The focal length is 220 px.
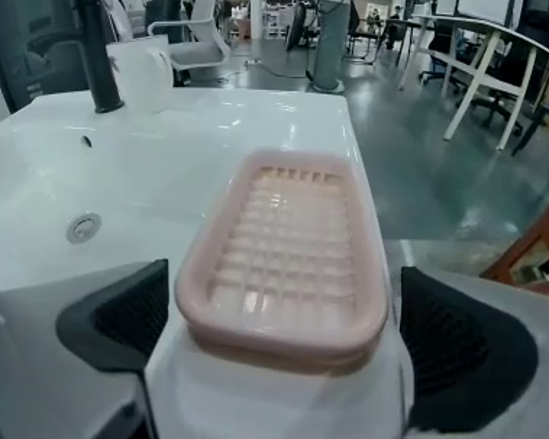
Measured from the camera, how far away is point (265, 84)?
175.8cm

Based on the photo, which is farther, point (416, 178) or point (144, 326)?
point (416, 178)

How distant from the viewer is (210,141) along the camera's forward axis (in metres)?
0.194

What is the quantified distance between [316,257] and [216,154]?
131 mm

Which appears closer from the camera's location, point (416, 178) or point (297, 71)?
point (416, 178)

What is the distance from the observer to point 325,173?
0.477ft

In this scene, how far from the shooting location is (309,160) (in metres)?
0.150

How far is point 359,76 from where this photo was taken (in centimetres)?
198.0

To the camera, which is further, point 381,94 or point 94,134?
point 381,94

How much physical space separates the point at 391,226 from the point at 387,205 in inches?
4.26

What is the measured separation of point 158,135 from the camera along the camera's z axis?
20.5 centimetres

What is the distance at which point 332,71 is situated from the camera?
1445 millimetres

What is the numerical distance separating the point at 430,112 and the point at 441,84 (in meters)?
1.227

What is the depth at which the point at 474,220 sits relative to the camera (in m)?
0.743

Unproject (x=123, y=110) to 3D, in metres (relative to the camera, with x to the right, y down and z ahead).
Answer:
(-0.217, -0.142, 0.247)

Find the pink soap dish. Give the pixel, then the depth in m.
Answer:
[286,248], 0.112 m

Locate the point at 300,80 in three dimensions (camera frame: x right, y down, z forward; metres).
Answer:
(0.254, -1.325, 1.804)

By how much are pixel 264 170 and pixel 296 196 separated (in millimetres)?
31
